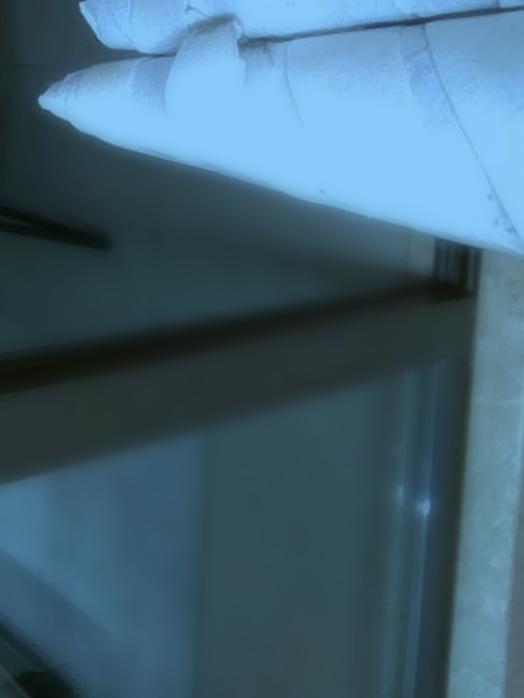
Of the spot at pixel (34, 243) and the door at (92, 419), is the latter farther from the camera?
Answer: no
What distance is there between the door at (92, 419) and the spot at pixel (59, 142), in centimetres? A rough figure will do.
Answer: about 121 centimeters
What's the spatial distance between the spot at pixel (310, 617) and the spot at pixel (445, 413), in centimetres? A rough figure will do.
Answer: about 33 centimeters
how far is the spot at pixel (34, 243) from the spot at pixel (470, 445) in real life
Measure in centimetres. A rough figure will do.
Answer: about 111 centimeters
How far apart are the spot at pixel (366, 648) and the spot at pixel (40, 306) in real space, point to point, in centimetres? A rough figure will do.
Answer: about 107 centimeters
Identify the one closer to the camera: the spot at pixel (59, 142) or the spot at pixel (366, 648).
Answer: the spot at pixel (366, 648)
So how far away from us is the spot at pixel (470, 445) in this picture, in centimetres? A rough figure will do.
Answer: about 142 centimeters
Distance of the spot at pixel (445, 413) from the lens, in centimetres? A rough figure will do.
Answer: about 139 centimeters
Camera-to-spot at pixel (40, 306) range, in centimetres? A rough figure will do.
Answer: about 213 centimeters
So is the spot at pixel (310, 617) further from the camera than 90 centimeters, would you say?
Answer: yes
